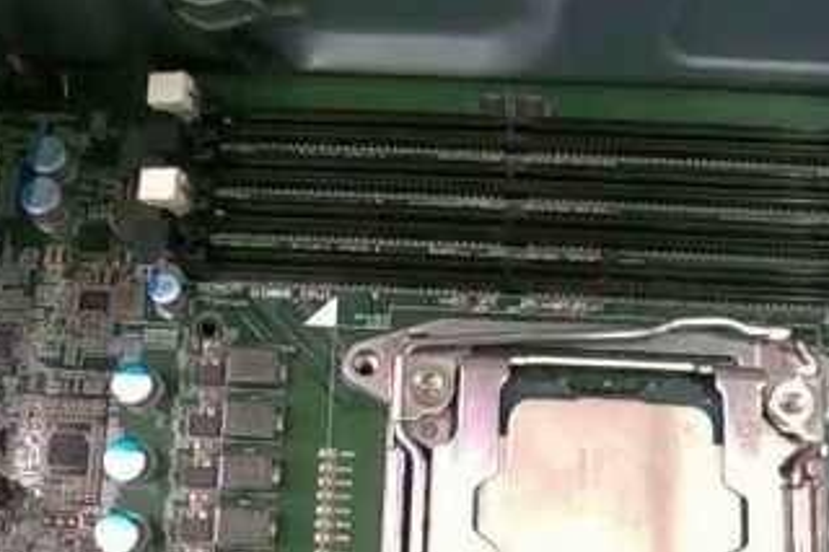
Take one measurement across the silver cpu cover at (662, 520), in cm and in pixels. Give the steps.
Real size ≈ 8.3 cm
Endpoints: (385, 523), (828, 519)
Apparent size = √((828 − 385)² + (523 − 519)²) = 443 px
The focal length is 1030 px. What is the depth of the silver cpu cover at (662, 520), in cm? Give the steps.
Depth = focal length × real size ÷ apparent size = 1030 × 8.3 ÷ 443 = 19.3 cm
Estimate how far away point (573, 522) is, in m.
0.190
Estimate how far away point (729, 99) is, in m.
0.213
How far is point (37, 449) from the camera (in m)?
0.203
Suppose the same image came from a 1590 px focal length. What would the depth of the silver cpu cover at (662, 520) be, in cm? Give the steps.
Depth = focal length × real size ÷ apparent size = 1590 × 8.3 ÷ 443 = 29.8 cm
